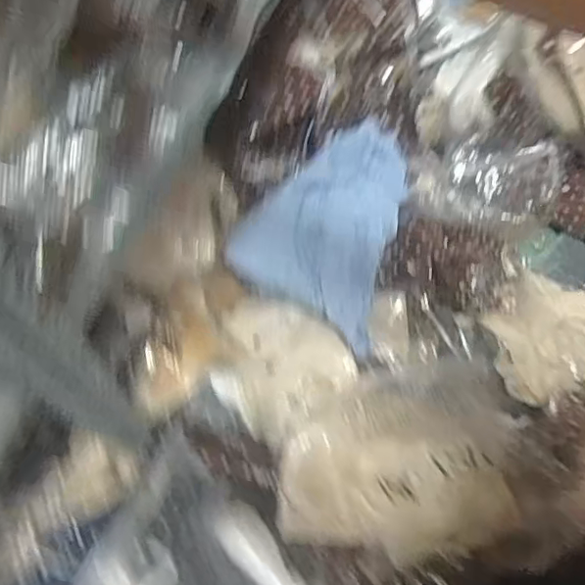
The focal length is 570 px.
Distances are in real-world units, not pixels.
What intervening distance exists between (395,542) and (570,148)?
2.753 feet

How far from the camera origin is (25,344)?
1.268 feet

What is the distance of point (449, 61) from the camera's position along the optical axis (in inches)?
39.83

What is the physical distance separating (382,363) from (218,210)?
14.61 inches

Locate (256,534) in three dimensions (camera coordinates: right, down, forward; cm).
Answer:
(-5.0, 33.5, 79.1)

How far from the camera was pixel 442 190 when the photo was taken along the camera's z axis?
1087mm

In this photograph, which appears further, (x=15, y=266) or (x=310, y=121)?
(x=310, y=121)

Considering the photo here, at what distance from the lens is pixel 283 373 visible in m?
0.86

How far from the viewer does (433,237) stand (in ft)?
3.33

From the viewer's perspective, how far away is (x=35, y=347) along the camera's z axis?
1.309ft

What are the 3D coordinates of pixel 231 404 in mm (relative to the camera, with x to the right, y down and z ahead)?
(-97, 178, 907)

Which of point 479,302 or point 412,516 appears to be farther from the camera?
point 479,302

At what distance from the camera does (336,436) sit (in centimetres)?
81.6

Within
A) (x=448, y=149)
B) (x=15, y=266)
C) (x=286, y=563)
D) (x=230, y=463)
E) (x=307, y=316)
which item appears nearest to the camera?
(x=15, y=266)

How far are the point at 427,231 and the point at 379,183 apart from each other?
0.400 ft

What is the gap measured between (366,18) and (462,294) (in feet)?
1.73

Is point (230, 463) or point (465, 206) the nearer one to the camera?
point (230, 463)

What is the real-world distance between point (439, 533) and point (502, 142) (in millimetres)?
694

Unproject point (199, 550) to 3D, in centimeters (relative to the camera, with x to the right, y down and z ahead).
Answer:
(-12.8, 35.5, 78.7)

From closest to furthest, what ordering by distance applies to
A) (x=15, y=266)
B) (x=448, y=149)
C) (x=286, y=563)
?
(x=15, y=266), (x=286, y=563), (x=448, y=149)

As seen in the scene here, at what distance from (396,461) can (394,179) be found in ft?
1.67

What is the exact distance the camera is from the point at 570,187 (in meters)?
1.16

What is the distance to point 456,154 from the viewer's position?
3.525ft
